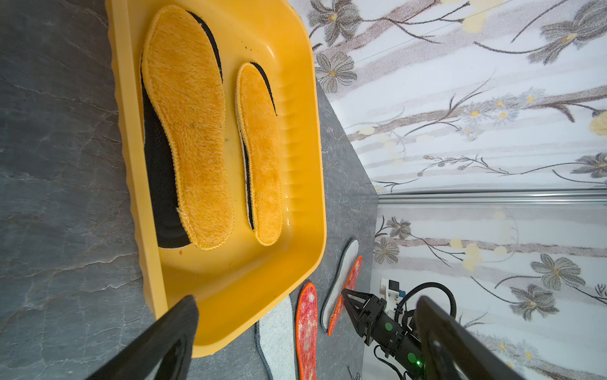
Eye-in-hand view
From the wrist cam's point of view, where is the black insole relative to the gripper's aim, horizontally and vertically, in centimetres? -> That's 13.9 cm to the left and 1.3 cm up.
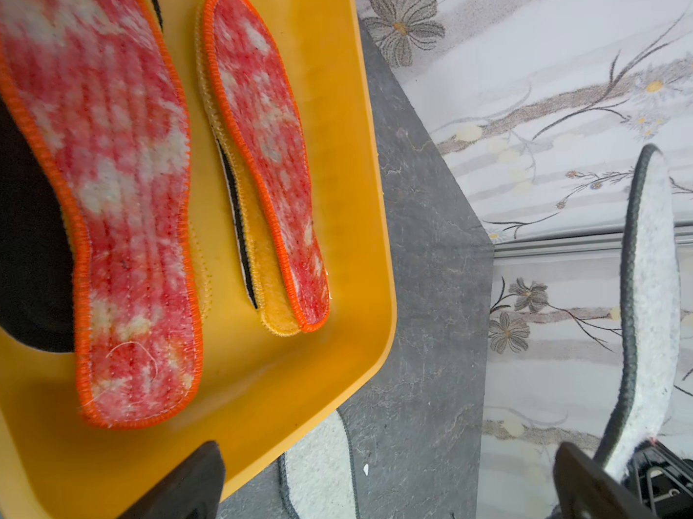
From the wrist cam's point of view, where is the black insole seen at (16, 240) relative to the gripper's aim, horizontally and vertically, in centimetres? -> That's 17.2 cm to the left and 3.4 cm up.
